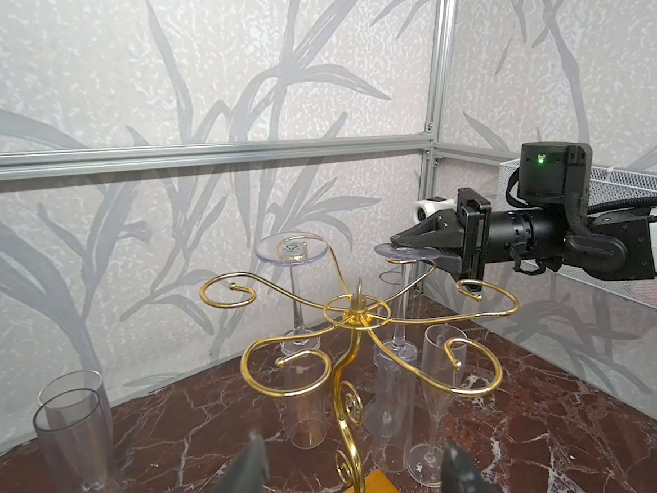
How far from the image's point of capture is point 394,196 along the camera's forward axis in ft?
3.269

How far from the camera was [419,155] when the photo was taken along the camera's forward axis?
3.291 ft

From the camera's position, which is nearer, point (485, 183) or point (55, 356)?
point (55, 356)

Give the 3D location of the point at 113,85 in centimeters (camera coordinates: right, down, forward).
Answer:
(-31.5, -22.1, 58.5)

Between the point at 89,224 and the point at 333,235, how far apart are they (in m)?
0.484

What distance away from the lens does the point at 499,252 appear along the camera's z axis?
0.418m

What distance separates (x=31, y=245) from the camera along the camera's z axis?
22.89 inches

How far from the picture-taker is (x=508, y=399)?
2.205ft

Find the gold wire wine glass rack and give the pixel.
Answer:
(357, 309)

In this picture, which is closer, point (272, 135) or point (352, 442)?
point (352, 442)

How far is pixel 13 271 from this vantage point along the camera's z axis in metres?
0.576

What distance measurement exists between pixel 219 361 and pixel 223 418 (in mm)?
183

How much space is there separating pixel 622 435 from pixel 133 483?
759mm

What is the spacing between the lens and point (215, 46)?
2.129ft

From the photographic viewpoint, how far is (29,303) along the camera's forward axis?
59.9 cm

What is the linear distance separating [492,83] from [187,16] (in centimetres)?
63.8

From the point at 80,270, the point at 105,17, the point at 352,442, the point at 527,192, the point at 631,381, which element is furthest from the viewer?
the point at 631,381

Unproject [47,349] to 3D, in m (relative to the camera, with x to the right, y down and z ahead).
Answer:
(-0.442, 0.153, 0.629)

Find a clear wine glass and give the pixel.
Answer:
[403, 251]
